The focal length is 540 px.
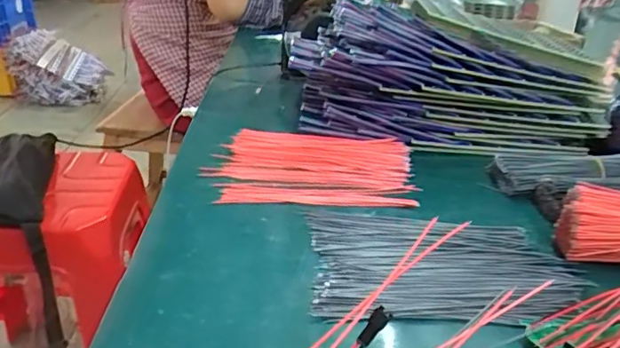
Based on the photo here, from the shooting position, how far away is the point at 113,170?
3.291 ft

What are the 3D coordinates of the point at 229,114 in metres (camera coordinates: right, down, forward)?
(-0.100, -0.074, 0.663)

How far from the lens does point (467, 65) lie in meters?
0.539

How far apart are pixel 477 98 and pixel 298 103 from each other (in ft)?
0.713

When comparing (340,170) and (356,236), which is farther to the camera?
(340,170)

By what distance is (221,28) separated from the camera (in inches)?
44.79

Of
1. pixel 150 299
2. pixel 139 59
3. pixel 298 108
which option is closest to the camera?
pixel 150 299

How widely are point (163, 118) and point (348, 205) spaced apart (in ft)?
3.009

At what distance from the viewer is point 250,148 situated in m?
0.554

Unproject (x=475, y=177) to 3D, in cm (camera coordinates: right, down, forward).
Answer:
(17.4, 0.3, 56.2)

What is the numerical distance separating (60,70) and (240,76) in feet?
6.816

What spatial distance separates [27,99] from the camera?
2463mm

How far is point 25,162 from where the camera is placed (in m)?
0.850

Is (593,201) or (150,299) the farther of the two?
(593,201)

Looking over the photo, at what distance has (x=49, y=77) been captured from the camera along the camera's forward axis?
7.777 feet

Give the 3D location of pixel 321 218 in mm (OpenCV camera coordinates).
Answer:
(9, 38, 449)

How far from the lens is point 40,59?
2.355m

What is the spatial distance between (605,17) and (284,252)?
66.61 inches

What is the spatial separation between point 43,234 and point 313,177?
49.0cm

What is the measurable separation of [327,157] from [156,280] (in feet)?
0.780

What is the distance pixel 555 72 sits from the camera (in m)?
0.547

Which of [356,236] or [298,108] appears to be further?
[298,108]

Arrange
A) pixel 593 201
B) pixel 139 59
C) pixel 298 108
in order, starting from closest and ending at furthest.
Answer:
pixel 593 201, pixel 298 108, pixel 139 59
